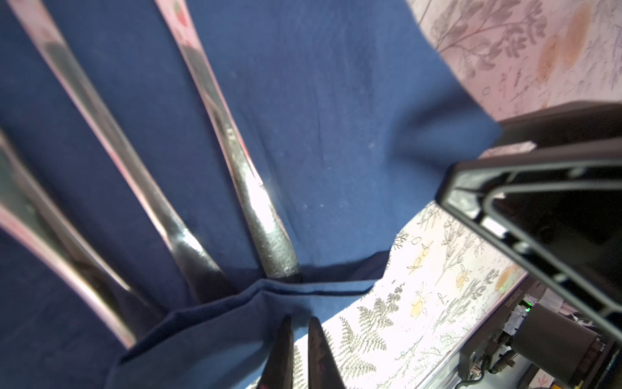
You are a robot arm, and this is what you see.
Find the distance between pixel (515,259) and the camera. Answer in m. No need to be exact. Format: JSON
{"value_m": 0.08}
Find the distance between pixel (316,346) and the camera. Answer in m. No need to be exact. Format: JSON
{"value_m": 0.07}
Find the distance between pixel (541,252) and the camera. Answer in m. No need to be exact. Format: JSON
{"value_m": 0.07}
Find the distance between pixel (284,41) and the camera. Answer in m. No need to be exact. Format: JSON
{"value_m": 0.06}
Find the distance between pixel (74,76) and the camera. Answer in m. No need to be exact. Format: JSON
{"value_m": 0.05}
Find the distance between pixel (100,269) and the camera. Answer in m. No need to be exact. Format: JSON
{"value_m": 0.06}
